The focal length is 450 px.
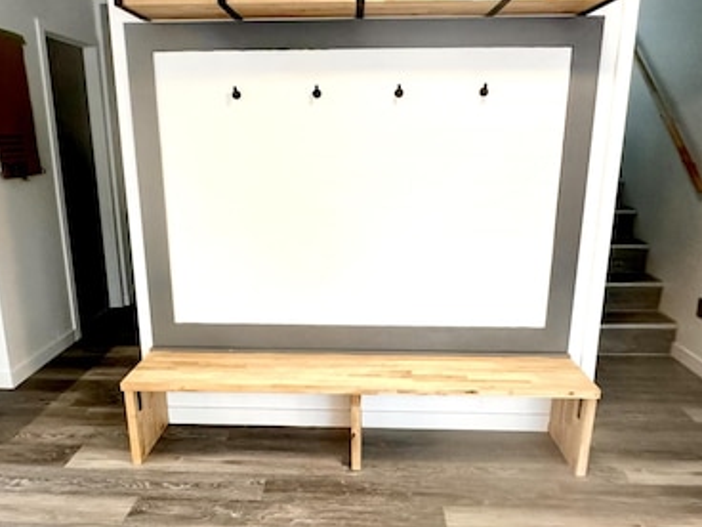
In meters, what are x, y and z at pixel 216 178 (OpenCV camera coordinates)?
(-0.59, -0.39, 1.95)

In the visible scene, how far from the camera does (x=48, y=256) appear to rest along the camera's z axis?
9.64ft

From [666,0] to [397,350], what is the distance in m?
2.94

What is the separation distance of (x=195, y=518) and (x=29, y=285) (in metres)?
1.85

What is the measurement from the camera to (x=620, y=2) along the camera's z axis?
1.66m

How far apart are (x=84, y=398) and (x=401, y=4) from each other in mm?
2541

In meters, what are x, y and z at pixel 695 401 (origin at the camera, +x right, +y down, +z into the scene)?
(1.83, 0.71, 2.52)

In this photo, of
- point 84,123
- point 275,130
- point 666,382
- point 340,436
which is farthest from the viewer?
point 84,123

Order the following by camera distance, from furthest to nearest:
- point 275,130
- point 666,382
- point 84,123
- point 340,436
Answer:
point 84,123, point 666,382, point 340,436, point 275,130

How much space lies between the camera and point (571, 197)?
190 cm

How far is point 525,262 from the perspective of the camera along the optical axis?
6.61 feet

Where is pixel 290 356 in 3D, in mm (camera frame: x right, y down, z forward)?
(-272, 395, 2106)

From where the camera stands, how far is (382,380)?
190 cm

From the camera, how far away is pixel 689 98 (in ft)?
9.05

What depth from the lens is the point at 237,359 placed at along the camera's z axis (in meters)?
2.08

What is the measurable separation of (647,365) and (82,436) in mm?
3169

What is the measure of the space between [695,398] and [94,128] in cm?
425

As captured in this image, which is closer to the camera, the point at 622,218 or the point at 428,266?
the point at 428,266

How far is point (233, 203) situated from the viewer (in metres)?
1.99

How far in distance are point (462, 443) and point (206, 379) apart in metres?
1.20

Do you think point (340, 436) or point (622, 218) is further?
point (622, 218)

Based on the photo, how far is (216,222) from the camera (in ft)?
6.63

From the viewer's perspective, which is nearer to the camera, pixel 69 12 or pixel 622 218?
pixel 69 12
